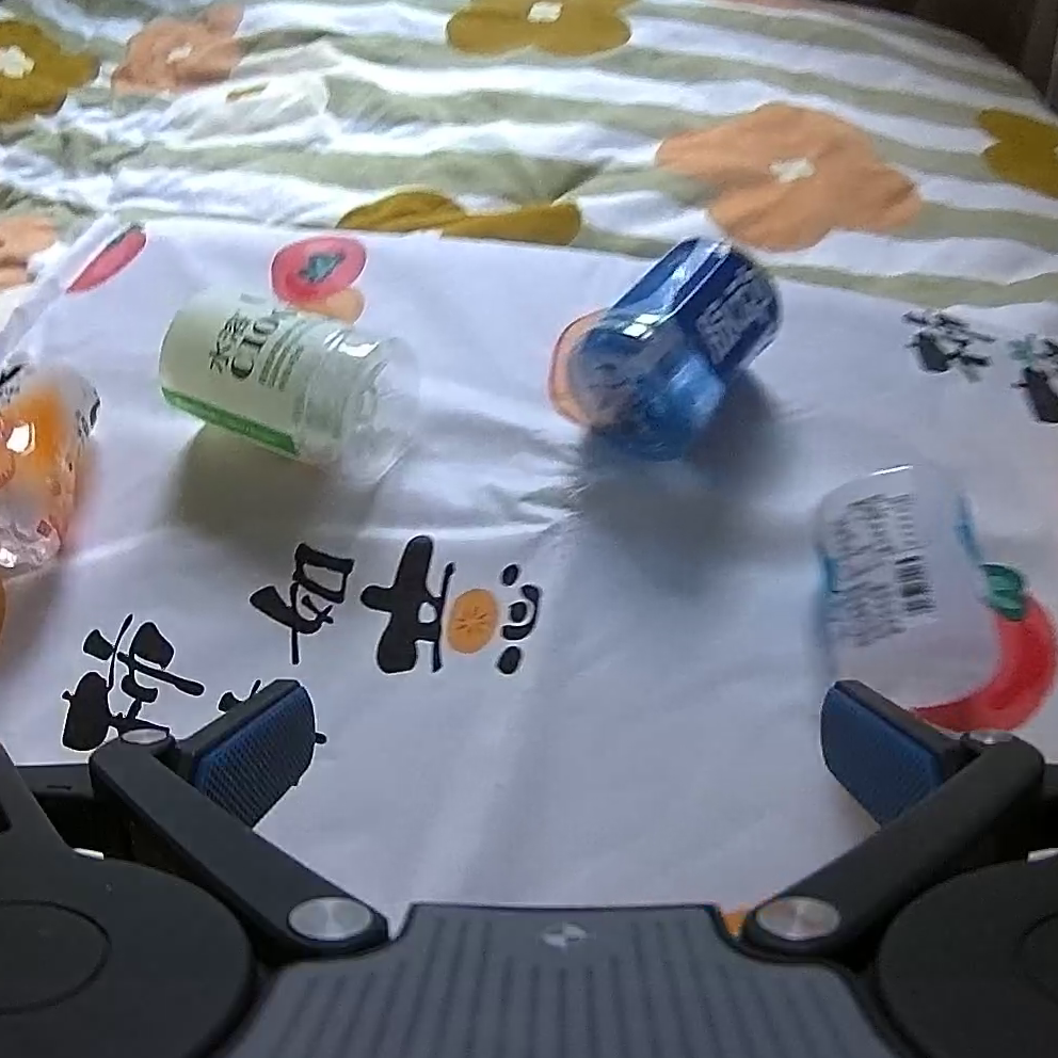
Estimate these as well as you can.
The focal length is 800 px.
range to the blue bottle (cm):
30.6
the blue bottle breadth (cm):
5.7
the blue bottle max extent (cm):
10.0
